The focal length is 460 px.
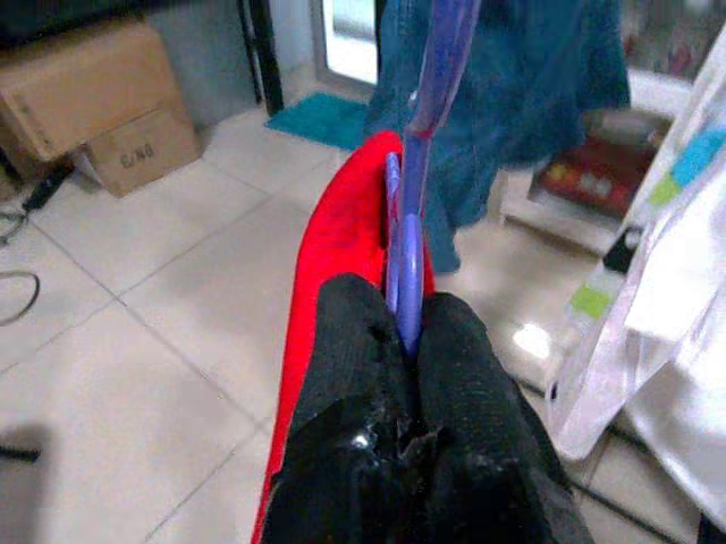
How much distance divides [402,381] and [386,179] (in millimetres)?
83

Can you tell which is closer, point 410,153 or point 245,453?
point 410,153

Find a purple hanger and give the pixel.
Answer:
(423, 147)

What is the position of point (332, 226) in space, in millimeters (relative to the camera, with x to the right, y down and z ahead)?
(-10, -13, 142)

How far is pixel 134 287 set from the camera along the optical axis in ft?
3.689

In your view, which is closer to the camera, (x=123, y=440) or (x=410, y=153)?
(x=410, y=153)

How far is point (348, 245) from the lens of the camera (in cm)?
13.9

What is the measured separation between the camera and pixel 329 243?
0.141 metres

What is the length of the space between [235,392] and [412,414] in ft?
3.048

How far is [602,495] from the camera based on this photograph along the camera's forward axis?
2.587ft

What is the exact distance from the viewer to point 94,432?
34.60 inches

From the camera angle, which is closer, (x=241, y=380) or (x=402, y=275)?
(x=402, y=275)

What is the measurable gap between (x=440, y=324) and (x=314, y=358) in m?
0.023

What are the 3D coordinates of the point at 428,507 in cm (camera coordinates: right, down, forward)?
(0.8, 3.0, 5.7)

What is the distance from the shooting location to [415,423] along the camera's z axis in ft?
0.208

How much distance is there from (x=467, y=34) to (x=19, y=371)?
3.968 feet

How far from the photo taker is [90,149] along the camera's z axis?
4.143 ft

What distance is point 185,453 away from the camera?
2.772 feet
